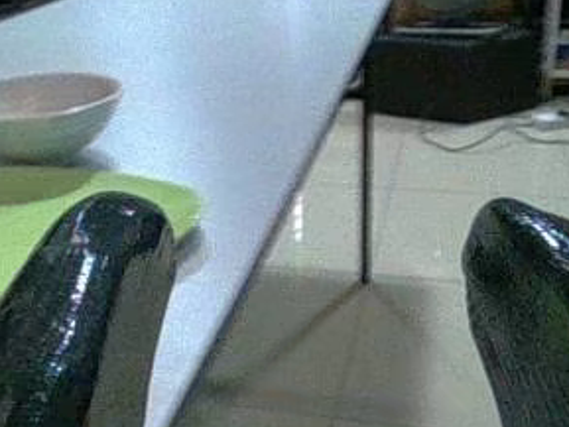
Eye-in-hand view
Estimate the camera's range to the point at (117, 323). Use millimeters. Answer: 75
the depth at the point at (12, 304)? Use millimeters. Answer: 74
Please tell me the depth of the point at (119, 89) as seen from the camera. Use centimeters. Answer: 65.7
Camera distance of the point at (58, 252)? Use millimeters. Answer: 81
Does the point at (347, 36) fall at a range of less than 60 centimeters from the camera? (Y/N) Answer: N
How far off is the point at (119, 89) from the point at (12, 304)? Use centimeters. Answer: 60.4
